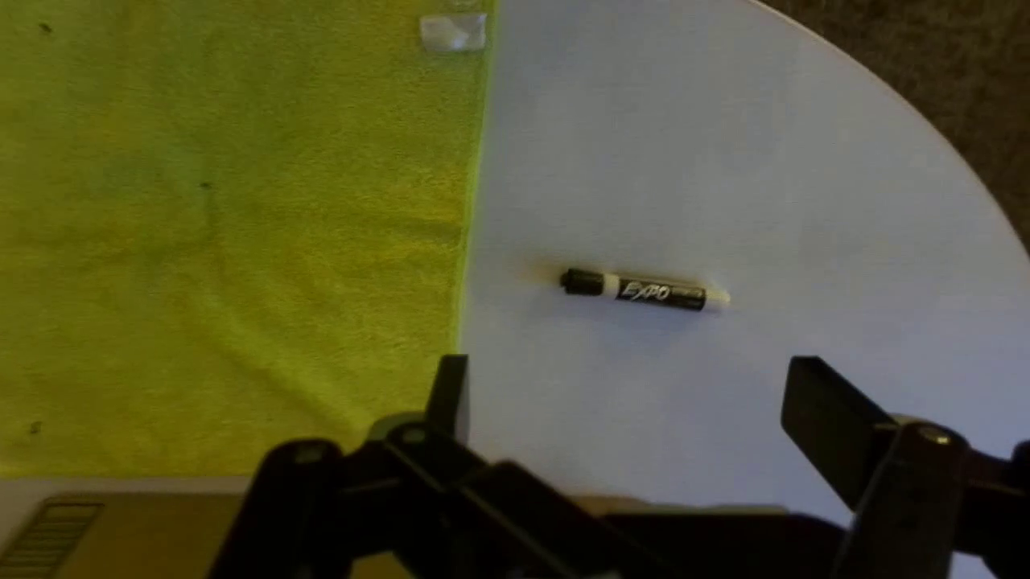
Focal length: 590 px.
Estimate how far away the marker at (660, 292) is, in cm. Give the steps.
Physical size ≈ 12.9 cm
Edge pixels: (560, 279), (729, 302)
Size in pixels = sqrt((729 - 560)^2 + (302 - 279)^2) = 171 px
Distance from the camera = focal length * physical size / size in pixels = 590 * 12.9 / 171 = 44.5 cm
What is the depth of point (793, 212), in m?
0.411
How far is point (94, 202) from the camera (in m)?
0.358
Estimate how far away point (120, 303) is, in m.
0.386
